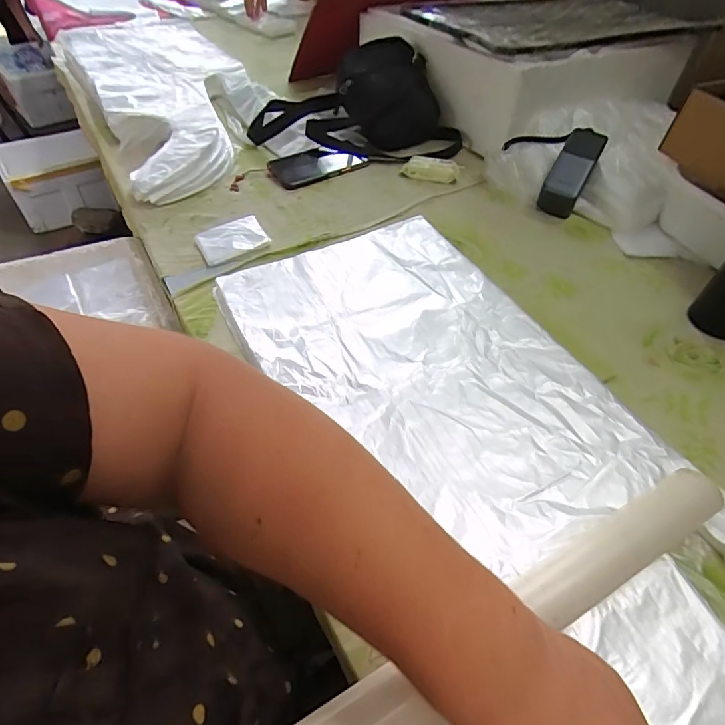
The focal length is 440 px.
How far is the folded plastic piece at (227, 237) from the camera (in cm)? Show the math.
Edges: (200, 253), (261, 227)
Actual size ≈ 8.9 cm
Apparent size = √((261 - 200)² + (253 - 227)²) = 66 px
Distance from the camera = focal length · actual size / apparent size = 440 · 8.9 / 66 = 59.3 cm
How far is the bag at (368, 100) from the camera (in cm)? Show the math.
Edges: (246, 132), (441, 116)
Actual size ≈ 34.8 cm
Apparent size = √((441 - 246)² + (132 - 116)²) = 196 px
Distance from the camera = focal length · actual size / apparent size = 440 · 34.8 / 196 = 78.1 cm
